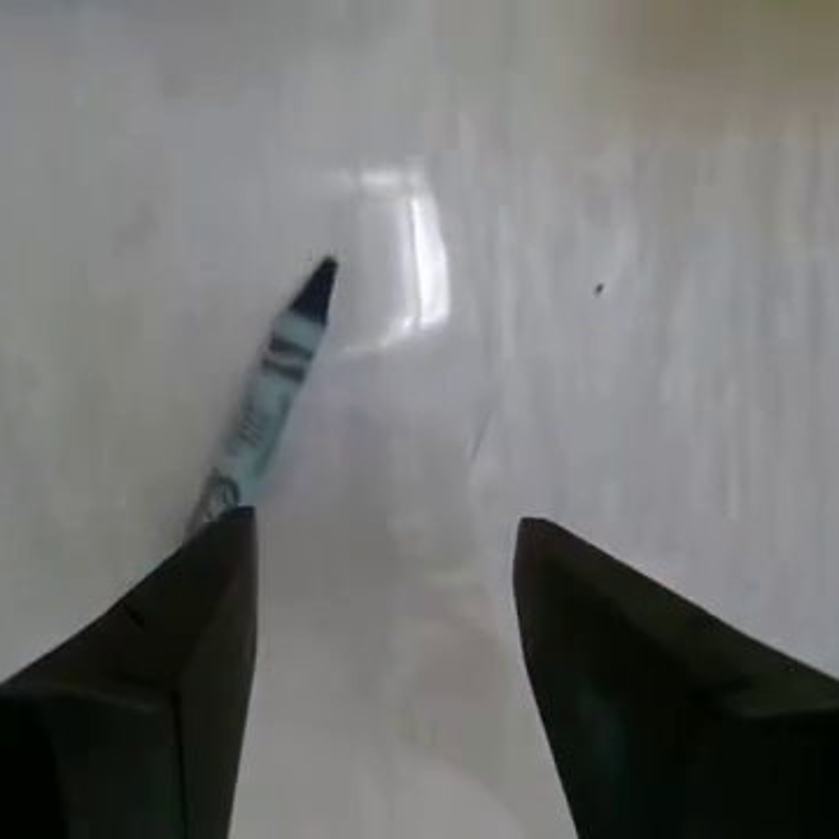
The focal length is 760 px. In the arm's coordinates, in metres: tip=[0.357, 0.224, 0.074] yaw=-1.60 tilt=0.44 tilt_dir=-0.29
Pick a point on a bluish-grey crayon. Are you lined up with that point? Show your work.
Bluish-grey crayon: at (262, 404)
Spot straight below the gripper: (353, 531)
Error right in the picture ~ -0.018 m
Error up in the picture ~ 0.023 m
Picture right, in the arm's axes = (cos(yaw), sin(yaw)) = (cos(-1.60), sin(-1.60)) = (-0.029, -1.000)
Picture up, in the arm's axes = (-sin(yaw), cos(yaw)) = (1.000, -0.029)
Move = error right * picture right + error up * picture up = -0.018 * (-0.029, -1.000) + 0.023 * (1.000, -0.029) = (0.024, 0.017) m
New position = tip + move = (0.357, 0.224) + (0.024, 0.017) = (0.381, 0.241) m
Length of the move = sqrt(0.024**2 + 0.017**2) = 0.029 m
Lined up (within 0.02 m)? 0.029 >= 0.02, so no
